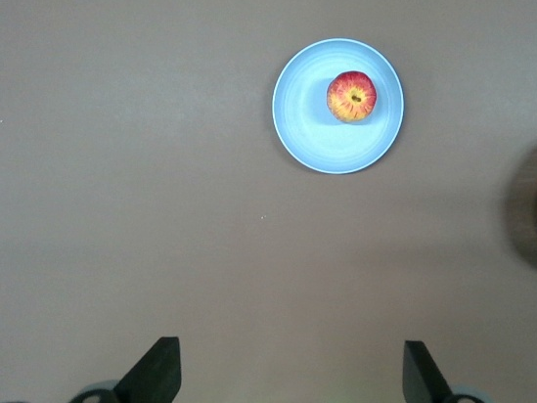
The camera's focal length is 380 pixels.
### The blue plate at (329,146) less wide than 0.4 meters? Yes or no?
Yes

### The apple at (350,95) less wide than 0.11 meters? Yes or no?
Yes

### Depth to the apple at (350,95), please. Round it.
The apple at (350,95) sits about 54 centimeters away.

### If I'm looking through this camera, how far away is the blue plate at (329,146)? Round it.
The camera is 60 centimeters from the blue plate at (329,146).

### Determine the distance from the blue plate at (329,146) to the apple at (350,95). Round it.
~9 centimeters

